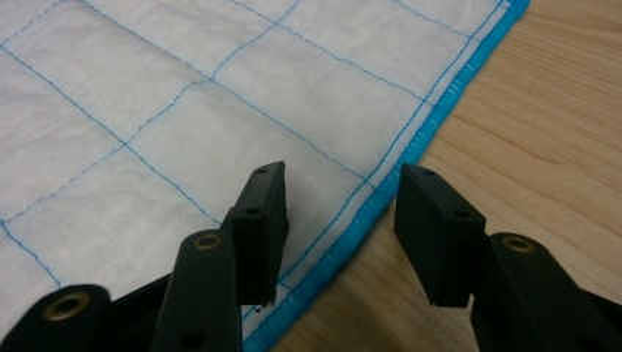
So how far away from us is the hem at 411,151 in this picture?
0.123 m

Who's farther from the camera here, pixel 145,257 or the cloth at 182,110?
the cloth at 182,110

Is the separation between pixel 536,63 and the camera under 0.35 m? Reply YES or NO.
YES

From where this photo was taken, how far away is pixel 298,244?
0.108 m

